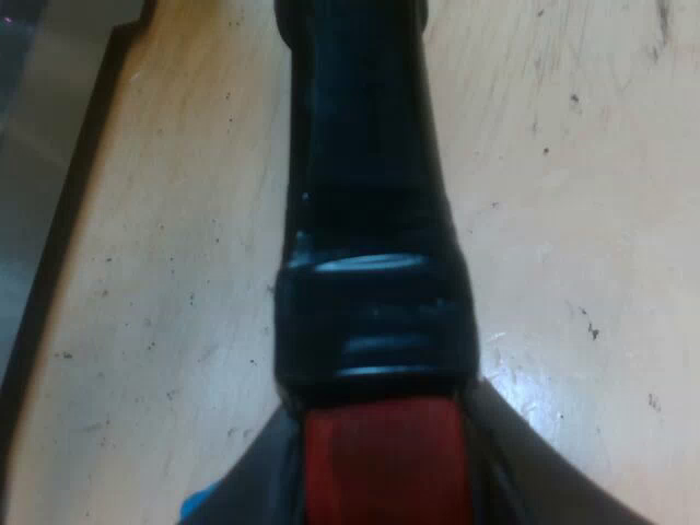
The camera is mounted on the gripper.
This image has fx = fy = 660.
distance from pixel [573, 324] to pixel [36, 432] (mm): 171
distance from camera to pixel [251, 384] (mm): 209
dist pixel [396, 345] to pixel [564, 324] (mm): 132
